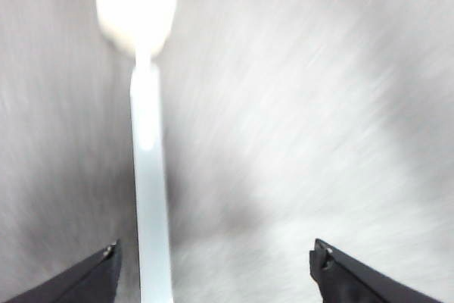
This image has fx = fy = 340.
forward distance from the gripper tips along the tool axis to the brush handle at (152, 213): 9.4 centimeters
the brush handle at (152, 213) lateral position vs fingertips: left by 4.4 centimeters
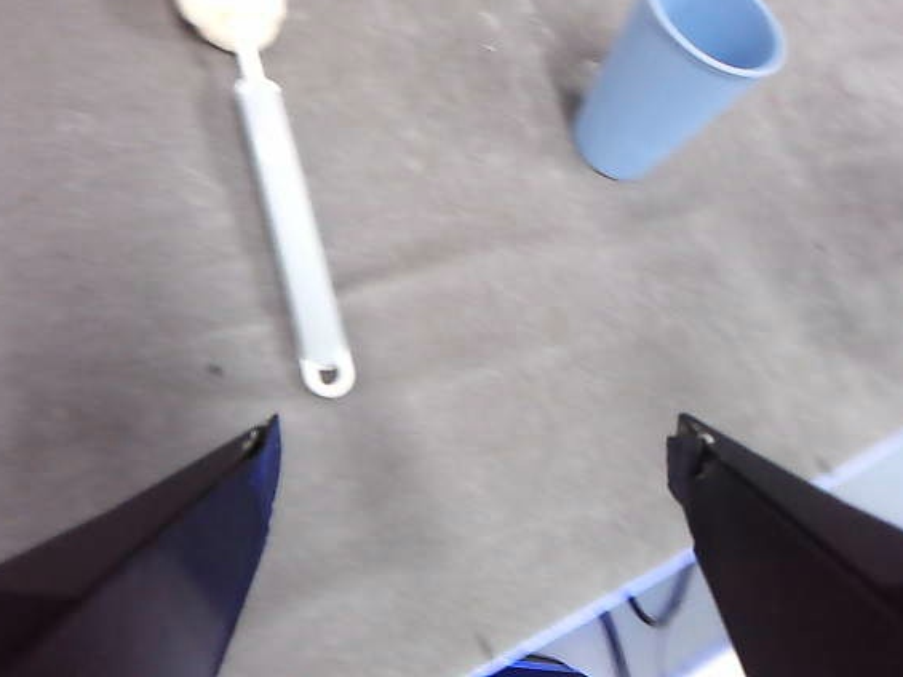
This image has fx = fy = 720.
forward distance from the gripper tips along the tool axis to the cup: 25.4 centimeters
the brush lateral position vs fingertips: left by 9.5 centimeters
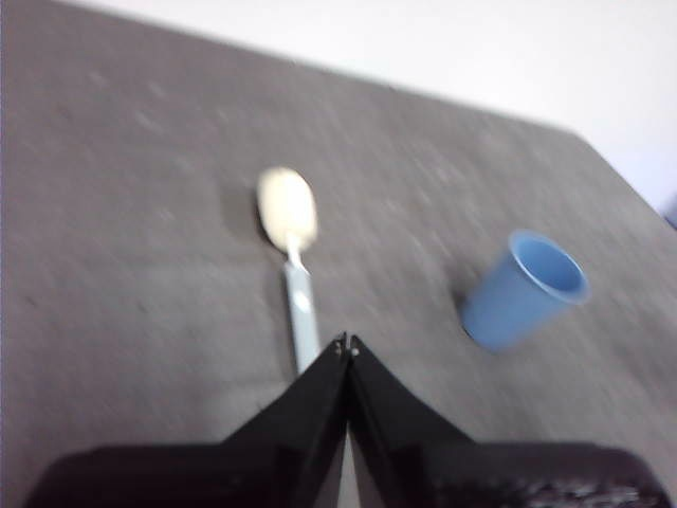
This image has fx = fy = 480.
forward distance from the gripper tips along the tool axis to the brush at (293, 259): 30.3 centimeters
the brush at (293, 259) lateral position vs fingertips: left by 4.9 centimeters
